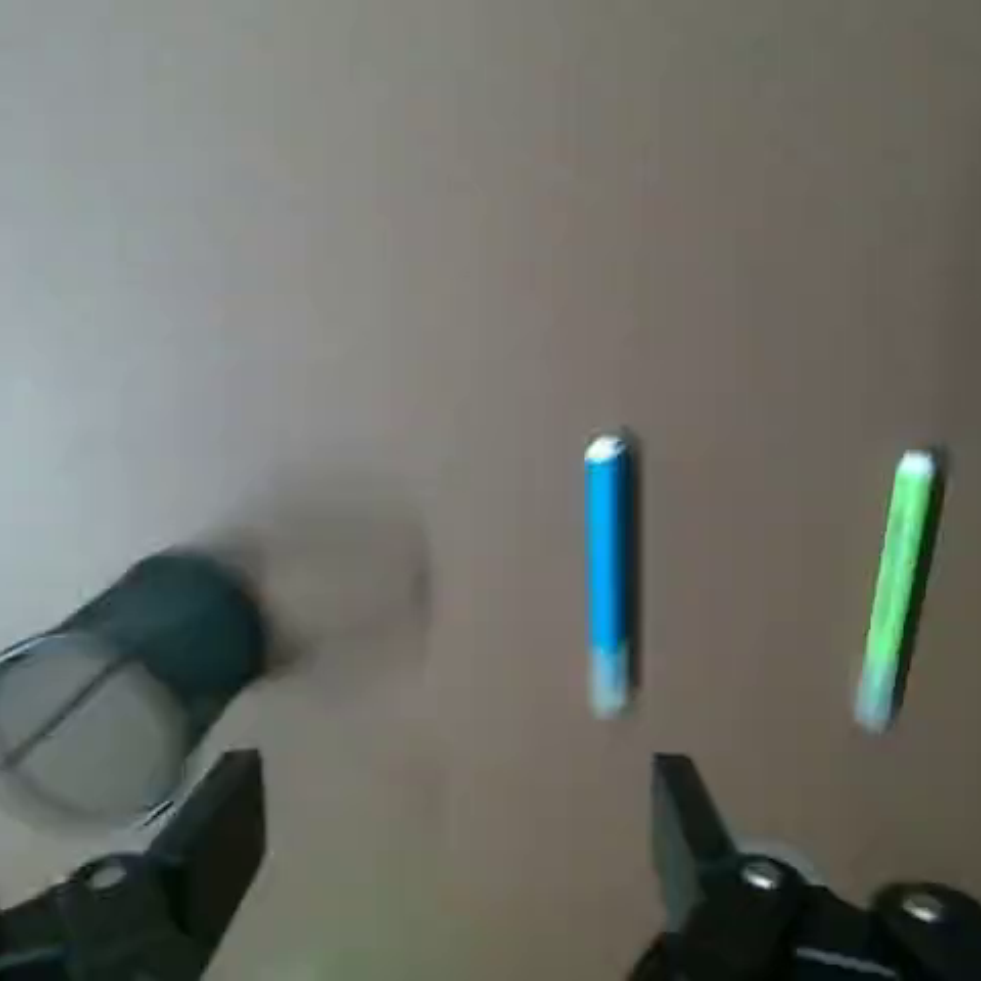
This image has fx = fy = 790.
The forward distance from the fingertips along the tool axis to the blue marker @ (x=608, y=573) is 21.5 centimeters.
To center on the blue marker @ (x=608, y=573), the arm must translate right.
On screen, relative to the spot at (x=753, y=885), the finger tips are higher.
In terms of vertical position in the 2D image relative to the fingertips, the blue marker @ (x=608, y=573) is further up.
